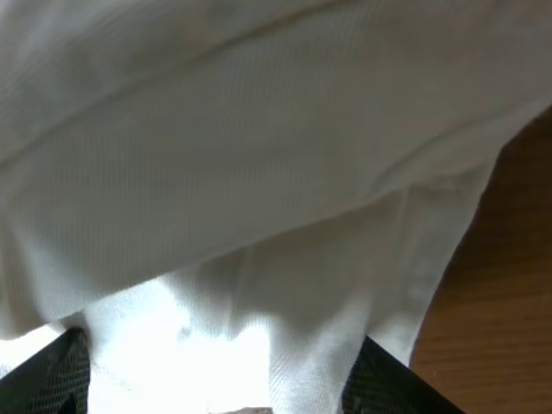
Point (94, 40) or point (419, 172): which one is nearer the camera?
point (94, 40)
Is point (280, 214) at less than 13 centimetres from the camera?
Yes.
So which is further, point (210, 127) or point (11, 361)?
point (11, 361)
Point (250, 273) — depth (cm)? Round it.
9
